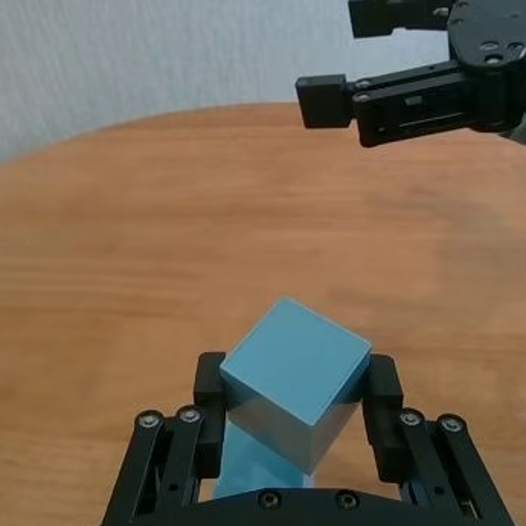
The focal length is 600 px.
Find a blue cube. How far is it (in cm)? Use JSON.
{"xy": [293, 374], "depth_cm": 15.8}
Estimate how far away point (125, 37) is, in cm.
55.4
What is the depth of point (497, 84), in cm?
19.1
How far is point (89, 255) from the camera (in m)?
0.381
